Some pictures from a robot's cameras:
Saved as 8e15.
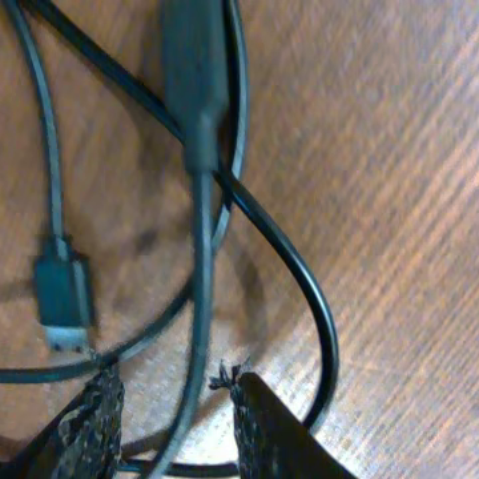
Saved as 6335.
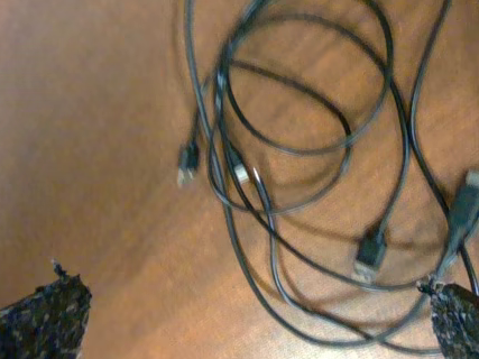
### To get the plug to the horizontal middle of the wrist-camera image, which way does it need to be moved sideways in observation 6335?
Left

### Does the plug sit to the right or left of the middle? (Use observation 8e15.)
Left

